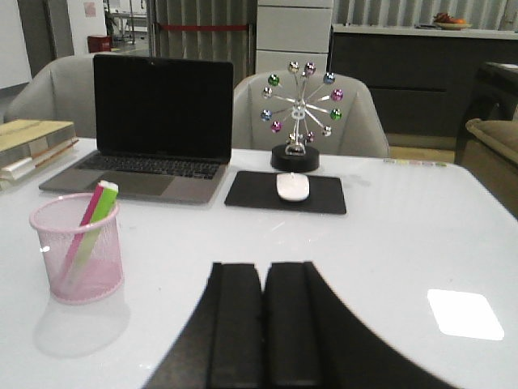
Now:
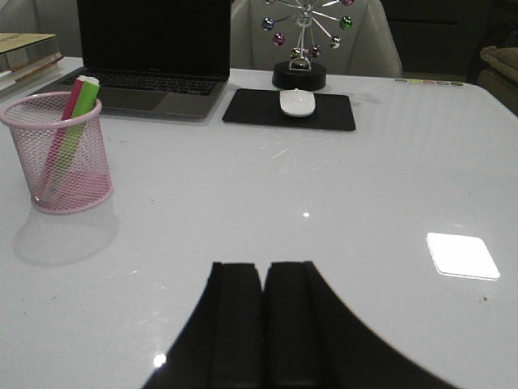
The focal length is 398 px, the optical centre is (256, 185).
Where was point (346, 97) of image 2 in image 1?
[338, 180]
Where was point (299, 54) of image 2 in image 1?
[295, 140]
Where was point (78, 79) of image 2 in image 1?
[99, 184]
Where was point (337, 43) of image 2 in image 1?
[328, 131]
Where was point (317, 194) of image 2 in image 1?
hidden
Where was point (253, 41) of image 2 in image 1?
[253, 122]
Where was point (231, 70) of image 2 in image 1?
[233, 151]
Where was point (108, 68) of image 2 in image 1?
[119, 151]
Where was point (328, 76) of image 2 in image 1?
[321, 157]
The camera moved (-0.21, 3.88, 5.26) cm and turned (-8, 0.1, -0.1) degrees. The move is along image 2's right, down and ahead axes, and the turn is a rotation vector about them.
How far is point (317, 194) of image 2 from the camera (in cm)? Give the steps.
Same point in image 1: hidden, so can't triangulate
Depth ≈ 45.3 cm
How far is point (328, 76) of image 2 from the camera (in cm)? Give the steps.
Same point in image 1: (321, 157)
Lens distortion: small
With the camera's turn undone = (321, 157) rotated by (8, -0.1, 0.1) degrees = (322, 100)
Parallax in y = 100 - 76 = 24 px
Pixels from centre = 100 - 185 = -85 px
Depth = (focal length × move down - pixels from centre × move ahead) / parallax = (398 × 3.88 - (-85) × 5.26) / 24 = (1544.24 - (-447.1)) / 24 = 1991.34 / 24 = 83.0 cm
